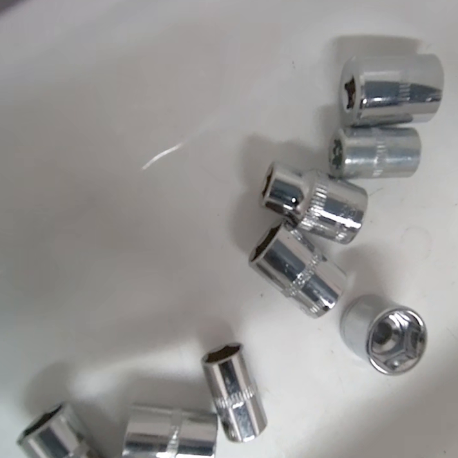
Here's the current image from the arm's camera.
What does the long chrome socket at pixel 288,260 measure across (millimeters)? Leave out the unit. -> 15
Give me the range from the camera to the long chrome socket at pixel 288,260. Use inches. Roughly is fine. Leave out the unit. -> 5
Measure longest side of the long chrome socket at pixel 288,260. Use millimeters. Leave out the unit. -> 28
